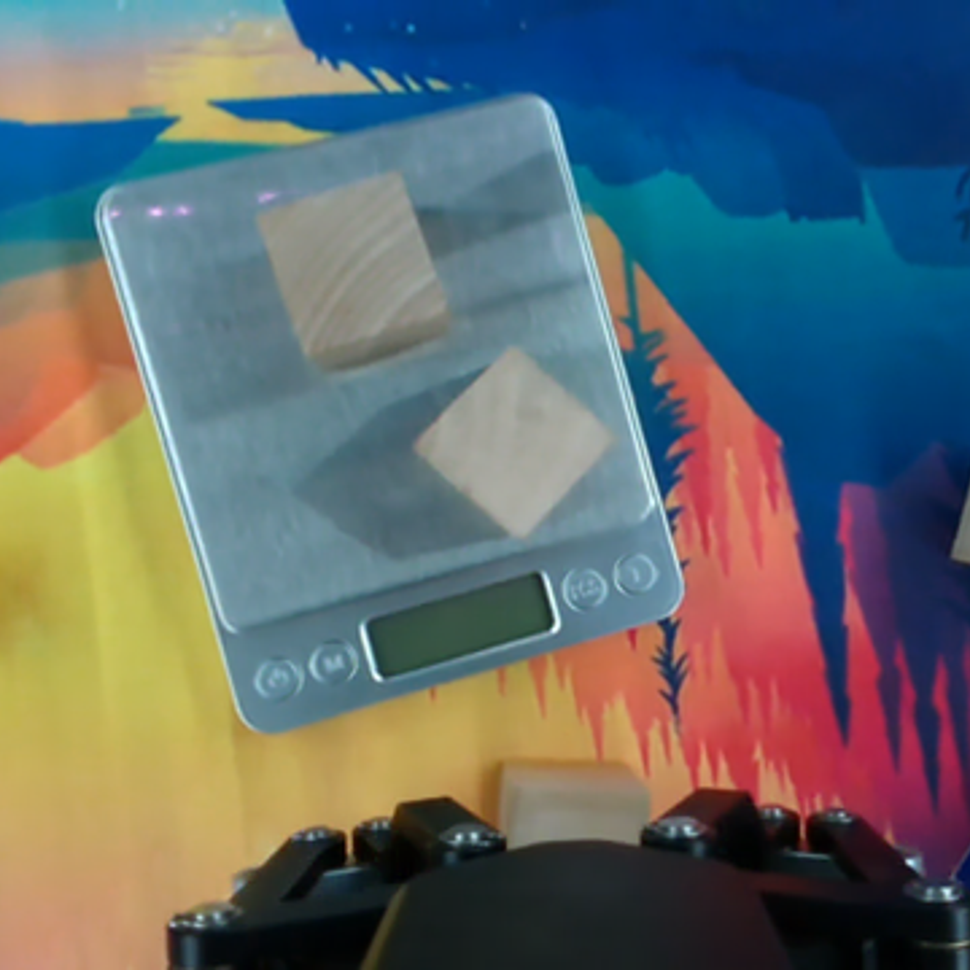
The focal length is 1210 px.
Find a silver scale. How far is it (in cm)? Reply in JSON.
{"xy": [383, 596], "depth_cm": 27.8}
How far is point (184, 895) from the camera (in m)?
0.28
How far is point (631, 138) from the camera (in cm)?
29.8
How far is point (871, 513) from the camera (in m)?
0.31
